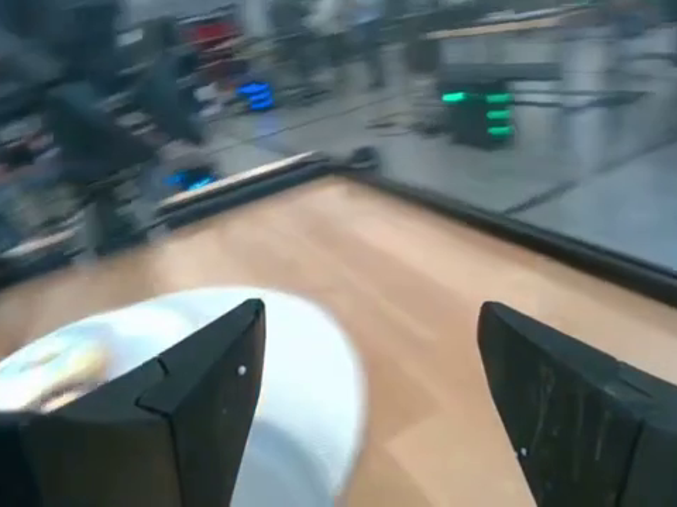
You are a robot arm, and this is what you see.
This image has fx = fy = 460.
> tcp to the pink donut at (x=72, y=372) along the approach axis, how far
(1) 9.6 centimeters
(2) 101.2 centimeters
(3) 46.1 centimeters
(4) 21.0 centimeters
(4) 21.0 centimeters
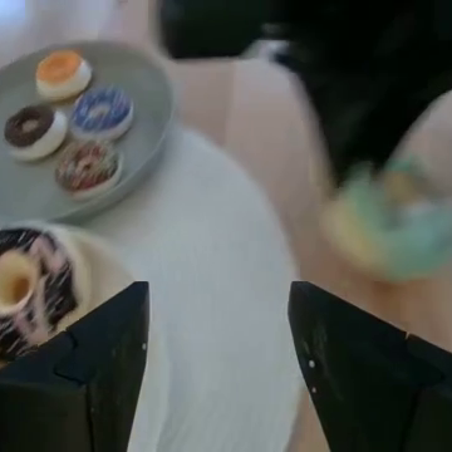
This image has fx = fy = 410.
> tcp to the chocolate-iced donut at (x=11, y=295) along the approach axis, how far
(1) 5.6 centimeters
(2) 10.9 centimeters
(2) 10.9 centimeters
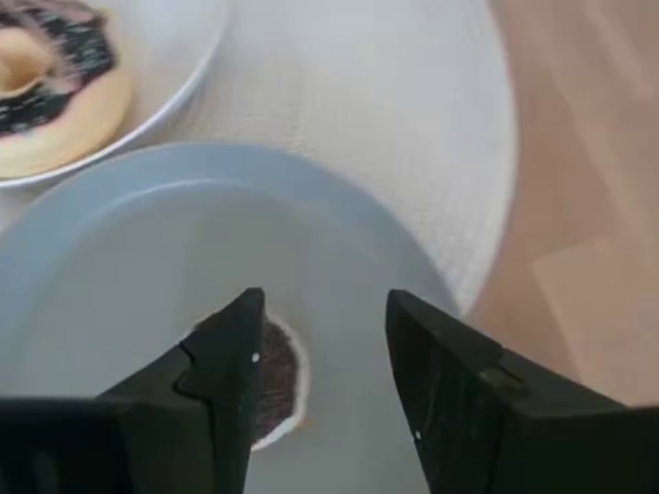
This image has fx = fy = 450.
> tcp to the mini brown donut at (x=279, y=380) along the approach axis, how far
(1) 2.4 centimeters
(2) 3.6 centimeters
(2) 3.6 centimeters
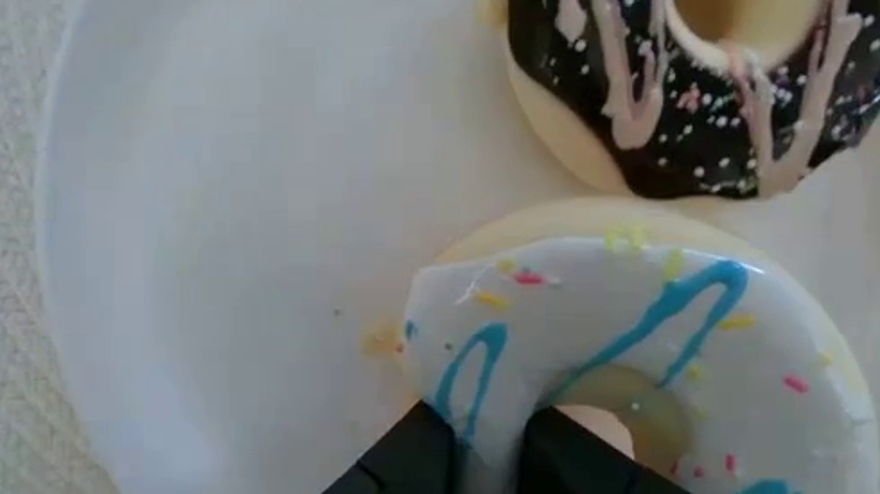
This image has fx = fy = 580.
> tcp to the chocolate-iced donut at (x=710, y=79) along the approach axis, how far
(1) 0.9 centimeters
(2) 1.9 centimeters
(2) 1.9 centimeters
